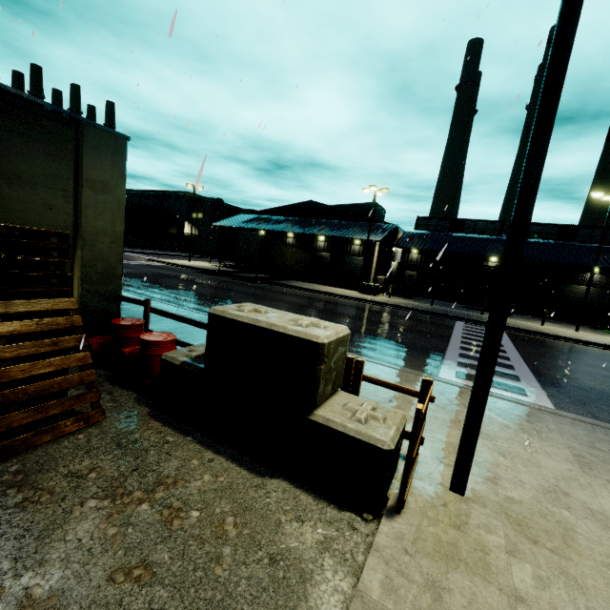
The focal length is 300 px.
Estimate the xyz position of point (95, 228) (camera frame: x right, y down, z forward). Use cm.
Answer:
(-468, -171, 682)

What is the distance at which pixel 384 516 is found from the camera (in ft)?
11.4

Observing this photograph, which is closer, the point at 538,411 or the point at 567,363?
the point at 538,411

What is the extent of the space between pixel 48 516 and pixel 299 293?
22.7 metres

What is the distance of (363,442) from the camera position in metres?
3.55

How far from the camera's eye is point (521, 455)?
5.09 metres

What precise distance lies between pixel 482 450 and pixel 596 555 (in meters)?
1.79

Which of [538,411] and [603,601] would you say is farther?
[538,411]

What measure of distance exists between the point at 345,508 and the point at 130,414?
3.67 m

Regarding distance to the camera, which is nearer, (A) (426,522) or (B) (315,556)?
(B) (315,556)

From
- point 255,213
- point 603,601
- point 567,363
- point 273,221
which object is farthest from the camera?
point 255,213

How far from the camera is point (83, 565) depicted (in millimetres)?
2676

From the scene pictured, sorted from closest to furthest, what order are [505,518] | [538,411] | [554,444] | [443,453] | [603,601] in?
[603,601]
[505,518]
[443,453]
[554,444]
[538,411]

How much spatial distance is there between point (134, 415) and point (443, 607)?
470cm

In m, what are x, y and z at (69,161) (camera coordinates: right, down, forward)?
(-4.90, -2.98, 6.33)

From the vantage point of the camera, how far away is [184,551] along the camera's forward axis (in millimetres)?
2916

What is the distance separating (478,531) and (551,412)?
202 inches

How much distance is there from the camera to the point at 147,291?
16922 millimetres

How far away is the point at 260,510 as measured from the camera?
3.49m

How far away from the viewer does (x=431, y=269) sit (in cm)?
4078

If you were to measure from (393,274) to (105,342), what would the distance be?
1524 inches

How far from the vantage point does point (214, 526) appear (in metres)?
3.21

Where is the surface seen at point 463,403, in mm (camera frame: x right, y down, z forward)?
(3569, 2219, 6859)
